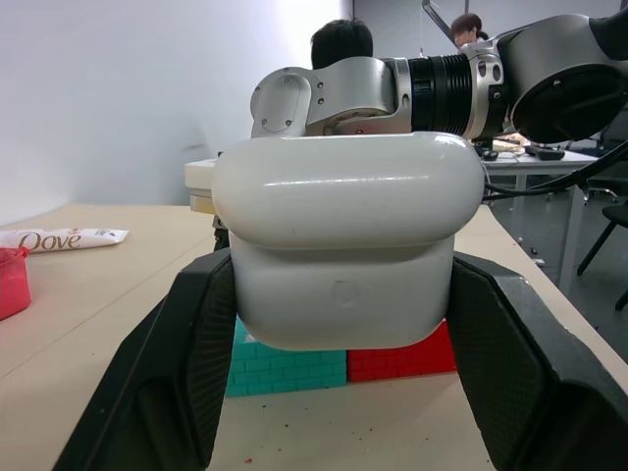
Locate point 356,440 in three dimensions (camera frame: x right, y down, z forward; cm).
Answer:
(2.7, 11.2, 21.2)

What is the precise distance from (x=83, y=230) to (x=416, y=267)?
61.9cm

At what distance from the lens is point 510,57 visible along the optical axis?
0.788 feet

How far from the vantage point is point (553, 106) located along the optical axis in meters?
0.23

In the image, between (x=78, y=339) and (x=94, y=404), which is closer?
(x=94, y=404)

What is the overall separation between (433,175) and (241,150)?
0.127 feet

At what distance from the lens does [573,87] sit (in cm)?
22.3

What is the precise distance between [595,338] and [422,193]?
0.32m

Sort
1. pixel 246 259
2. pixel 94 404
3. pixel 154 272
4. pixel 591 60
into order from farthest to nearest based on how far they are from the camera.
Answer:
pixel 154 272, pixel 591 60, pixel 246 259, pixel 94 404

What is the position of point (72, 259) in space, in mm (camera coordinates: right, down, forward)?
(-318, 29, 521)

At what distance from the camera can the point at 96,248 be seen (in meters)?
0.56

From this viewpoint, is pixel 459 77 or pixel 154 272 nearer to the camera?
pixel 459 77

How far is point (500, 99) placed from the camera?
0.801 feet

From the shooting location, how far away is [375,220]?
0.07 m

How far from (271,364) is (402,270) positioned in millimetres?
179

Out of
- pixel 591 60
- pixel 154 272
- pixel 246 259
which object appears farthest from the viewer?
pixel 154 272

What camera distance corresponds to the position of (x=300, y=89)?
0.787ft

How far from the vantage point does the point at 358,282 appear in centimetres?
8.1

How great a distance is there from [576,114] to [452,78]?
0.08 metres

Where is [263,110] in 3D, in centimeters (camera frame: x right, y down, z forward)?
(-2.8, -8.1, 24.3)

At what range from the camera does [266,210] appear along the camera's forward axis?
0.07 m

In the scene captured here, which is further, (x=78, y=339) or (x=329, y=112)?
(x=78, y=339)

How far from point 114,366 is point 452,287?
71mm
